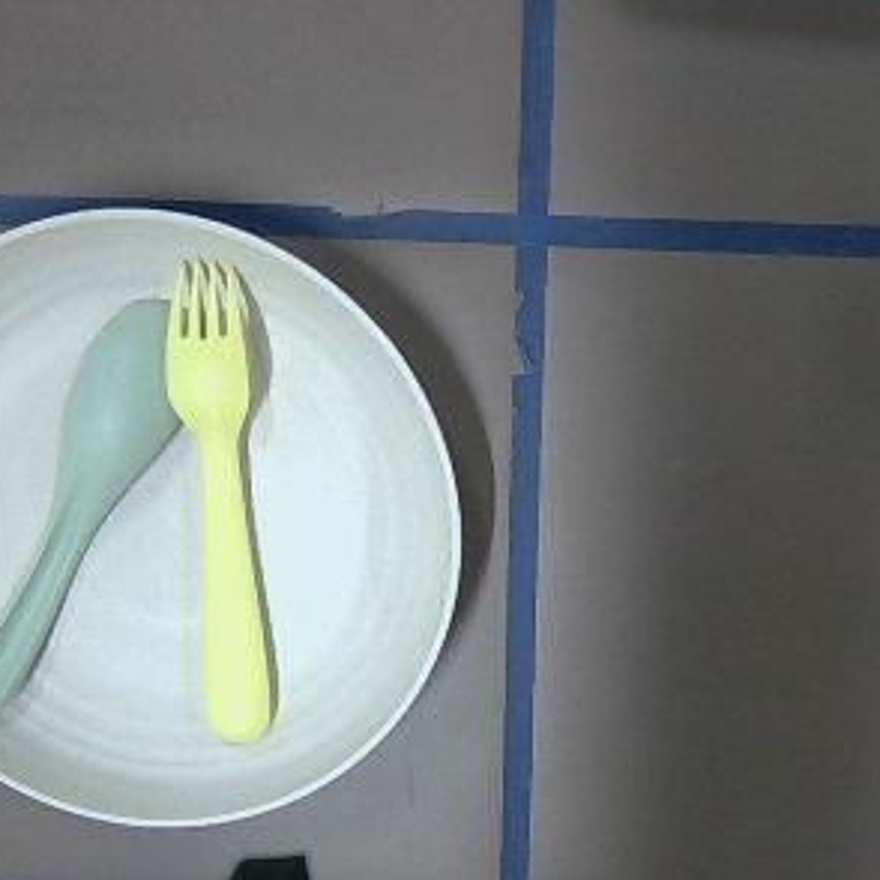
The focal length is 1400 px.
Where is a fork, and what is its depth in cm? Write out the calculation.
Location: (208, 369)
Endpoints: (200, 260), (234, 741)
Apparent size = √((234 − 200)² + (741 − 260)²) = 482 px
True size ≈ 15.8 cm
Depth = focal length × true size / apparent size = 1400 × 15.8 / 482 = 45.9 cm
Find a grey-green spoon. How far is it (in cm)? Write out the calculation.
Location: (115, 423)
Endpoints: (19, 689), (162, 302)
Apparent size = √((162 − 19)² + (689 − 302)²) = 413 px
True size ≈ 14.0 cm
Depth = focal length × true size / apparent size = 1400 × 14.0 / 413 = 47.5 cm
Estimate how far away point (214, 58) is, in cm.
43.7
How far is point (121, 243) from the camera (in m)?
0.431
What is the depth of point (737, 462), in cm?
46.2
